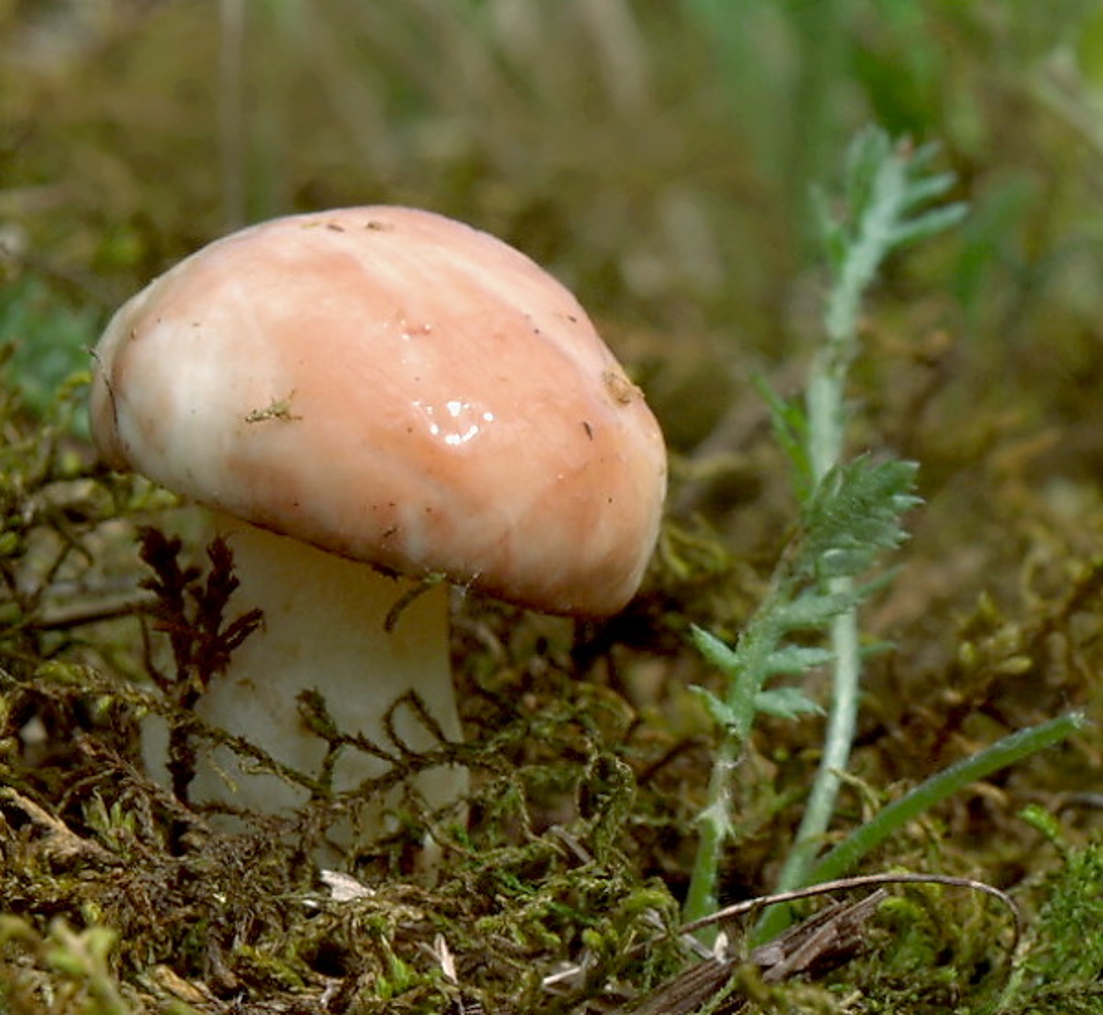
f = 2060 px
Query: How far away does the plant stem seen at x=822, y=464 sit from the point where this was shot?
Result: 20.7 centimeters
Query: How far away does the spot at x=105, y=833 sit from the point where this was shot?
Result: 16.9 centimeters
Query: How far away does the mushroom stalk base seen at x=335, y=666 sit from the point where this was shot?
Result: 18.9 centimeters
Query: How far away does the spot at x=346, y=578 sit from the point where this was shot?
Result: 18.7 centimeters
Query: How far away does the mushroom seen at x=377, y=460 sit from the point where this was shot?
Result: 16.6 centimeters
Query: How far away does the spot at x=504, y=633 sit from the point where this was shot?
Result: 22.0 centimeters
